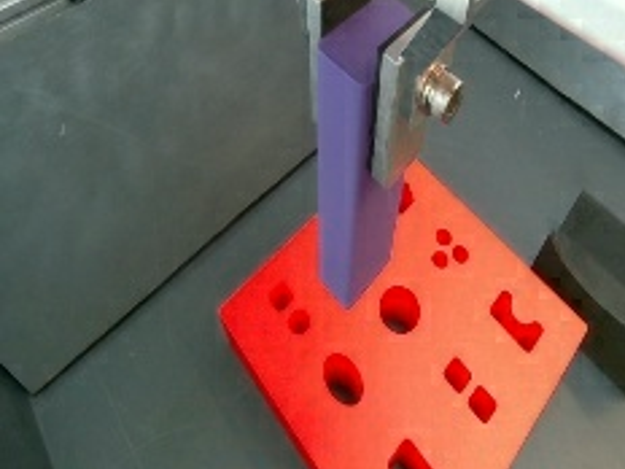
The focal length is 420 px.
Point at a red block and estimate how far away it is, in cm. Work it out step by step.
Location: (410, 405)
Edges: (308, 461), (513, 255)
Size in pixels = √((513 − 308)² + (461 − 255)²) = 291 px
Real size ≈ 23.0 cm
Depth = focal length × real size / size in pixels = 420 × 23.0 / 291 = 33.2 cm
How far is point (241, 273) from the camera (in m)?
0.438
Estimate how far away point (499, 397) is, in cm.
33.4
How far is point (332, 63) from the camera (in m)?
0.127
